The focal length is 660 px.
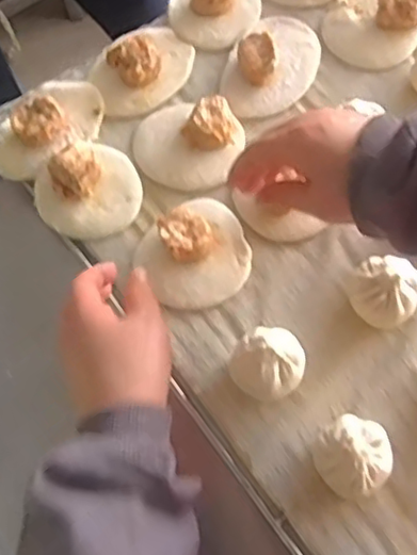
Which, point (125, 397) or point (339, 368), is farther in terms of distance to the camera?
point (339, 368)

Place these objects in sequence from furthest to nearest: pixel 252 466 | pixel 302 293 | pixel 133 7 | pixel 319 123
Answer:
pixel 133 7
pixel 302 293
pixel 252 466
pixel 319 123

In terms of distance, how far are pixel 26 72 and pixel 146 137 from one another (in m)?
1.22

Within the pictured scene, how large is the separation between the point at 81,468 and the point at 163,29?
17.89 inches

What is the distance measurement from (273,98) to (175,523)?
1.305 ft

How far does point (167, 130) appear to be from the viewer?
59.5 centimetres

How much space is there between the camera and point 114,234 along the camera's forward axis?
569mm

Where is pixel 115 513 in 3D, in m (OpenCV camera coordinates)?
(-0.046, 0.118, 0.325)

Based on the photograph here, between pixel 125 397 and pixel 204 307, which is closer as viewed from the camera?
pixel 125 397

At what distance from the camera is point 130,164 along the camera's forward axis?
0.59 meters

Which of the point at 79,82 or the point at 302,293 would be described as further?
the point at 79,82

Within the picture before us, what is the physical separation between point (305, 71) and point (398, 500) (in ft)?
1.26

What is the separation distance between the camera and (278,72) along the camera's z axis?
1.992ft

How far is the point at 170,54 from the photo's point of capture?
2.076 ft

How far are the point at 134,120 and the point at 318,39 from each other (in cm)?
18.9

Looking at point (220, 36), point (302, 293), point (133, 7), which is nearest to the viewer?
point (302, 293)

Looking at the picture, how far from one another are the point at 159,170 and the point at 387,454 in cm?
30.7

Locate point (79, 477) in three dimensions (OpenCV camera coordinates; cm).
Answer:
(-6.6, 10.3, 33.6)

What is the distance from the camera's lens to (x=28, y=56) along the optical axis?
1.67 m

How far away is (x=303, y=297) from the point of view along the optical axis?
527mm

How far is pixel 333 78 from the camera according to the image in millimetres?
612

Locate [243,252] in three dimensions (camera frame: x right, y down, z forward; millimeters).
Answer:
(30, -20, 545)

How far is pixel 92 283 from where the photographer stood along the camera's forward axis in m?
0.45
